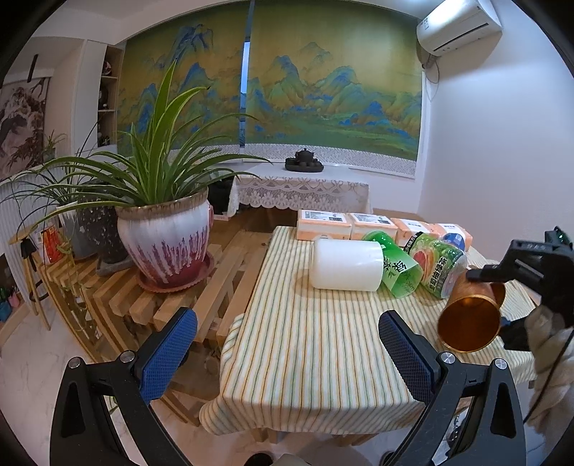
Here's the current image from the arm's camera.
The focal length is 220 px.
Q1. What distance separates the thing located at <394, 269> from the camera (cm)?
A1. 29.1

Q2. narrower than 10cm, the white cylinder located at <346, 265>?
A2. yes

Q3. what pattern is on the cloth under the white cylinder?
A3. thin stripes

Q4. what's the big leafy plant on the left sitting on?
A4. a slatted wooden bench

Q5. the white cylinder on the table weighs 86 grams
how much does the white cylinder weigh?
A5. 86 grams

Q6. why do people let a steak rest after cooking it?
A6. so it stays juicy

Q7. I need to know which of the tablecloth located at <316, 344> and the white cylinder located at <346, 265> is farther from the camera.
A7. white cylinder

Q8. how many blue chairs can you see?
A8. two

